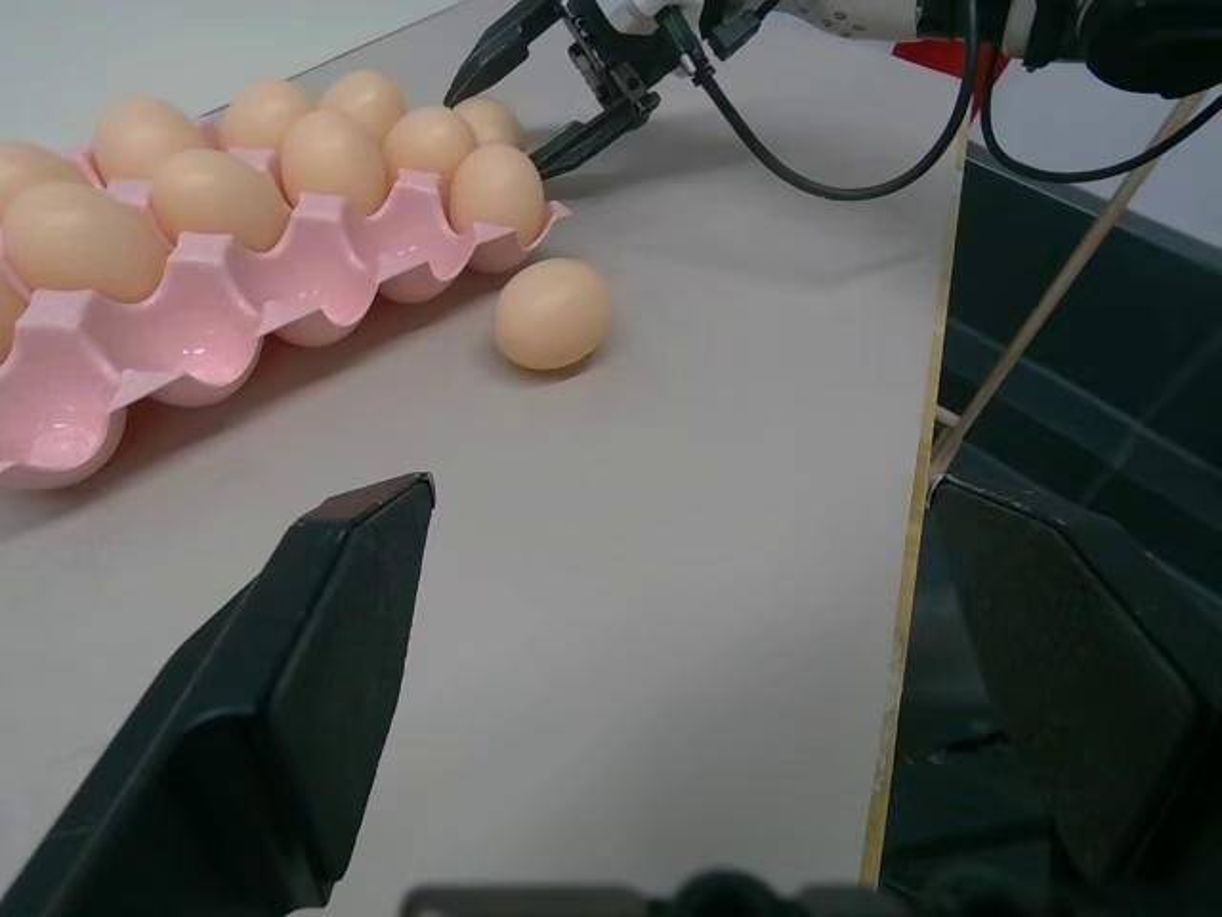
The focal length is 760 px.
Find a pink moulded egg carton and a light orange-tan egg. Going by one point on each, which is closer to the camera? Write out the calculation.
Pink moulded egg carton: pixel (90, 354), depth ≈ 22.1 cm
Light orange-tan egg: pixel (329, 157), depth ≈ 28.2 cm
Comparison: 22.1 < 28.2
Answer: pink moulded egg carton
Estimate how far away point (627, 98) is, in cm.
35.0
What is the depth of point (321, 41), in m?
0.46
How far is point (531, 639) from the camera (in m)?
0.21
